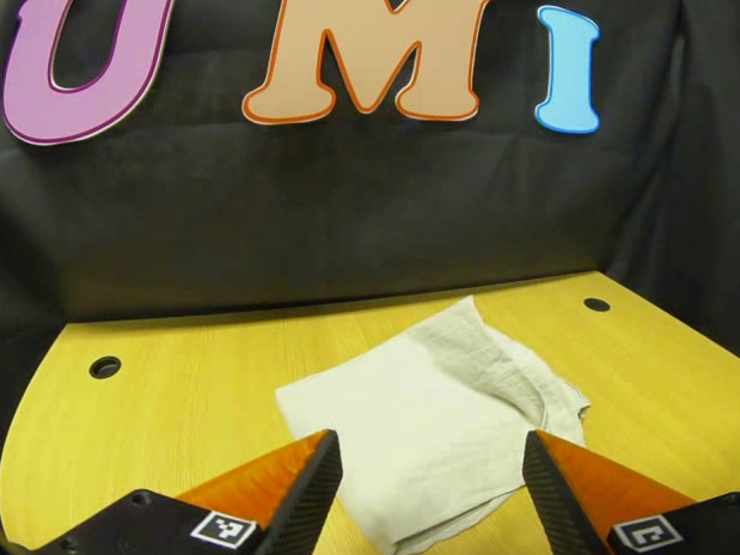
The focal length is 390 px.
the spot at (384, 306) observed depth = 24 inches
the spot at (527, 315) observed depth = 23 inches
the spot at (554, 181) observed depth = 21 inches
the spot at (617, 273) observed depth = 28 inches
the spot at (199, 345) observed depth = 20 inches
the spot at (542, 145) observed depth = 20 inches
